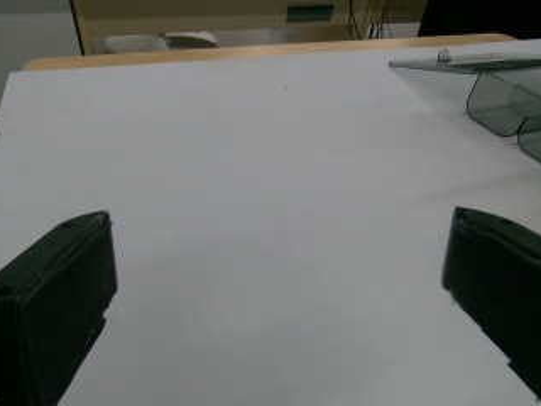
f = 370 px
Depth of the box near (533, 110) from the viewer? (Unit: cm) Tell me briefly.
The box near (533, 110) appears at a camera distance of 32.4cm.
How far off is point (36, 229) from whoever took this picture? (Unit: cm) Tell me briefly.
The estimated depth of point (36, 229) from the camera is 21.0cm.
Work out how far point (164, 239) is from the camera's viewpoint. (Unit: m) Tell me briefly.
Point (164, 239) sits 0.217m from the camera.
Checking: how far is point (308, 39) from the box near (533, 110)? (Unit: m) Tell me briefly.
The distance separating point (308, 39) and the box near (533, 110) is roughly 1.391m.
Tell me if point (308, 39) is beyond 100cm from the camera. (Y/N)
Y
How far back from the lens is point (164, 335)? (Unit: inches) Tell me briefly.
In this image, the depth of point (164, 335) is roughly 6.7in.
